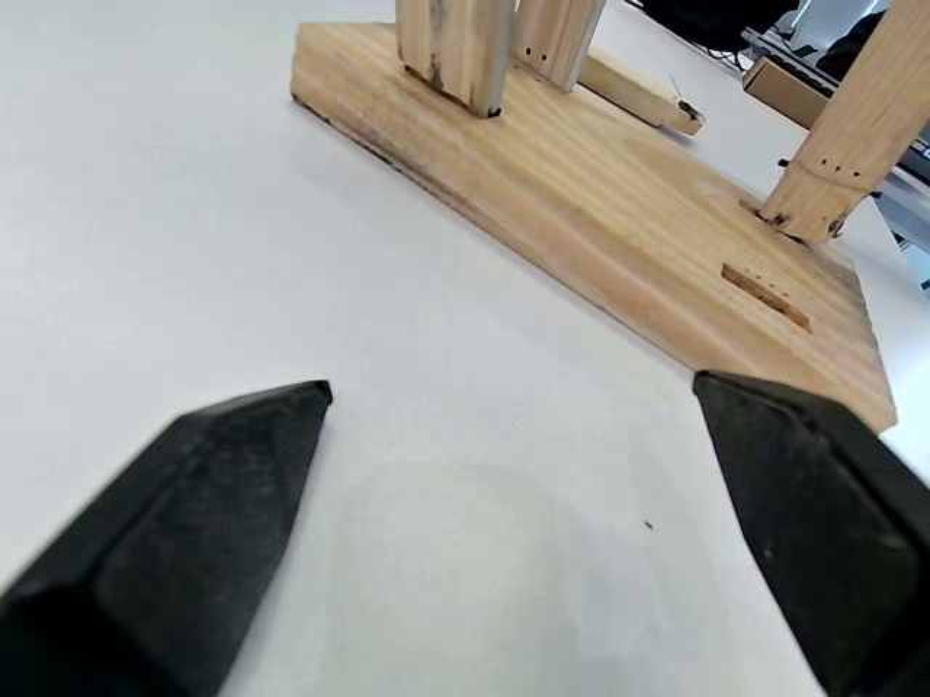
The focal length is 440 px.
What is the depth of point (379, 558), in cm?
9.0
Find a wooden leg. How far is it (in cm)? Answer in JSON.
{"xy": [454, 42], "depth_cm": 16.9}
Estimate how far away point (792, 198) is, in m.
0.234
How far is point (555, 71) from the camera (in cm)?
25.3
